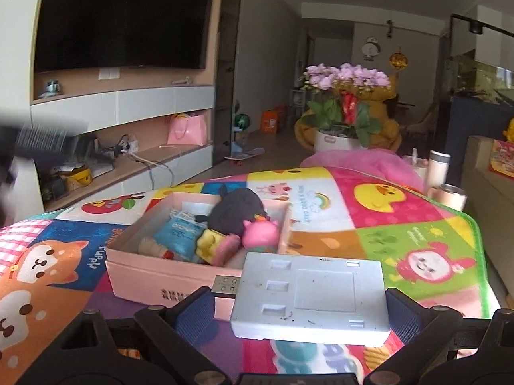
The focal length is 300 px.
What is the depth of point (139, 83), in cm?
163.2
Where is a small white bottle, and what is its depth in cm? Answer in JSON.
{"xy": [153, 249], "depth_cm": 34.7}
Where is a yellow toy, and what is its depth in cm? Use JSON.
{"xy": [209, 245], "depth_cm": 35.7}
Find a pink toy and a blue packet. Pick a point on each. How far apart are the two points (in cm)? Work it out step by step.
Pink toy: at (261, 235), depth: about 36.3 cm
Blue packet: at (177, 235), depth: about 37.4 cm
Gap in the image plane: about 11.5 cm
Depth gap = 37.4 - 36.3 = 1.1 cm
Straight-line distance = sqrt(gap in the image plane^2 + depth gap^2) = sqrt(11.5^2 + 1.1^2) = 11.6 cm
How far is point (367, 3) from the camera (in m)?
4.34
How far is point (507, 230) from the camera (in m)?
1.21
